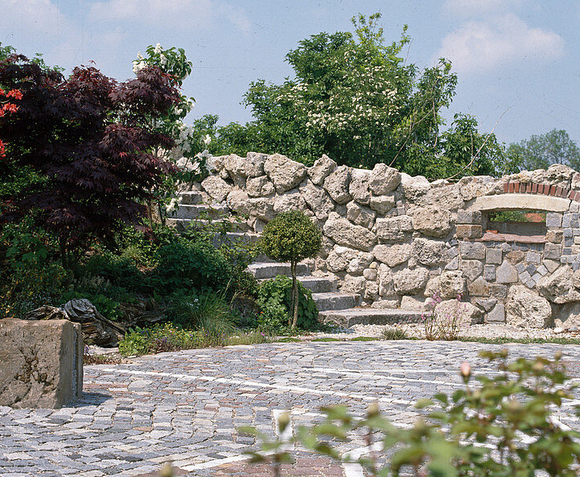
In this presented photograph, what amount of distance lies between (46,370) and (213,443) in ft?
5.14

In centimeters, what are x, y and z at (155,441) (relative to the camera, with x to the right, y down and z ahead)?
(-83, 127, 459)

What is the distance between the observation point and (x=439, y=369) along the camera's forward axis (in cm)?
695

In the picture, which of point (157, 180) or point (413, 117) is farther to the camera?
point (413, 117)

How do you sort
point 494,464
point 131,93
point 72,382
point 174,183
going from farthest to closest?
point 174,183 > point 131,93 > point 72,382 > point 494,464

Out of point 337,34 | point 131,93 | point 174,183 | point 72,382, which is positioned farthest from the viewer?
point 337,34

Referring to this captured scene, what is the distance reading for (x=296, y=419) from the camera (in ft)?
16.6

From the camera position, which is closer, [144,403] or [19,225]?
[144,403]

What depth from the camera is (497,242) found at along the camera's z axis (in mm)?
10617

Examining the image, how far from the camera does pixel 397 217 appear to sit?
1128 cm

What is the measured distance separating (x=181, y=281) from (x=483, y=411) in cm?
785

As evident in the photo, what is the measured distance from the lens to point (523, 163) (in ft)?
137

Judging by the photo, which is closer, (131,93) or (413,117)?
(131,93)

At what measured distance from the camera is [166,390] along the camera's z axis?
6.08 metres

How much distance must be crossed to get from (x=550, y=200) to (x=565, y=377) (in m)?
8.95

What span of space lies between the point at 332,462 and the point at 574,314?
7029 millimetres

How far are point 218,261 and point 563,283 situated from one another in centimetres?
486

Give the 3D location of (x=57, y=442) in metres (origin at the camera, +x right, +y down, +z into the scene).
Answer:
(-1.41, 1.24, 4.52)

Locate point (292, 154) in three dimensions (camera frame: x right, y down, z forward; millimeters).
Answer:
(55, -1751, 14935)

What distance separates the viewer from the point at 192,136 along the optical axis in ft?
37.1

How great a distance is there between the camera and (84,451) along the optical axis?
4.34 m

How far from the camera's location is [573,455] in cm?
174

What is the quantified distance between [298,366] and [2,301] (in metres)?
3.28
